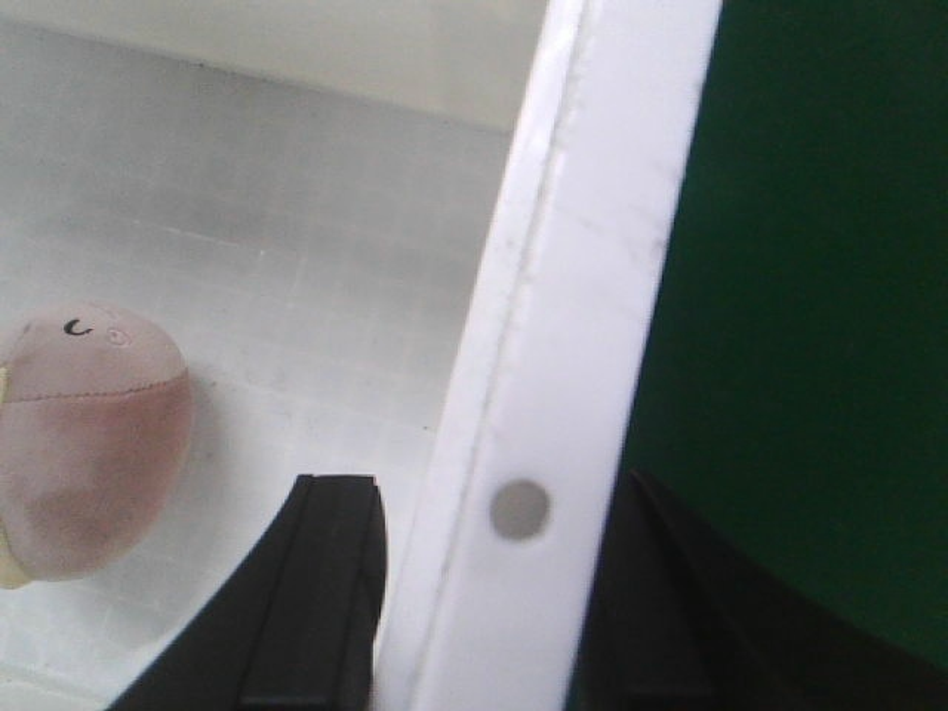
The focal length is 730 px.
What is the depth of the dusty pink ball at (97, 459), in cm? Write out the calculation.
True span ≈ 9.3 cm
Opposite edges: (97, 307), (97, 569)
Apparent span = 569 − 307 = 262 px
Distance from the camera = focal length × true span / apparent span = 730 × 9.3 / 262 = 25.9 cm
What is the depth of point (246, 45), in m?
0.310
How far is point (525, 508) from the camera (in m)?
0.078
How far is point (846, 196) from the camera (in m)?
0.372
